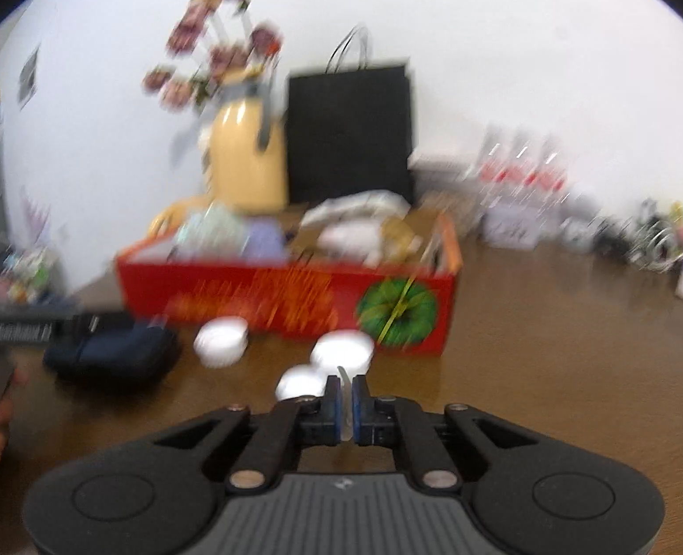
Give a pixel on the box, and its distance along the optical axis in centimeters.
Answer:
(287,292), 24.4 centimeters

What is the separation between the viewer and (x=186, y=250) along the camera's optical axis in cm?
26.3

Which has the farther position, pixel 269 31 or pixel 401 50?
pixel 401 50

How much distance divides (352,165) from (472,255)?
0.282 m

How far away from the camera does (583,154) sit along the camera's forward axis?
53.1 centimetres

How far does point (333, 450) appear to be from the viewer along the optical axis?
0.533ft

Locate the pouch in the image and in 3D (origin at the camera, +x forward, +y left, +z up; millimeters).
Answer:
(111, 351), at (195, 171, -51)

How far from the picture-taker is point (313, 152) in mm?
620

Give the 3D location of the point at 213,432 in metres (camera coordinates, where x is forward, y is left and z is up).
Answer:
(0.070, 0.032, -0.037)

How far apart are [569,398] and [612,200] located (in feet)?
2.068

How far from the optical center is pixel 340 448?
16.4 centimetres

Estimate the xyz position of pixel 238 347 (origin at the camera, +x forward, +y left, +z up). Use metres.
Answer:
(0.241, 0.080, -0.053)

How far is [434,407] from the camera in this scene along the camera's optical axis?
19.1 centimetres

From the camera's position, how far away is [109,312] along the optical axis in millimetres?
170

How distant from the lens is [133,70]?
77.2 centimetres

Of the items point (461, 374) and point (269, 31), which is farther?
point (269, 31)

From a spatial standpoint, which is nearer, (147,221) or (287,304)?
(287,304)

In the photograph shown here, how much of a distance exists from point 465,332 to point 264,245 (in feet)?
0.725

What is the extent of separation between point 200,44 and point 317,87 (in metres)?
0.464

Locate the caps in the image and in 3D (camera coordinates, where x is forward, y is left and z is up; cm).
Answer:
(221, 338), at (24.1, 9.4, -4.7)
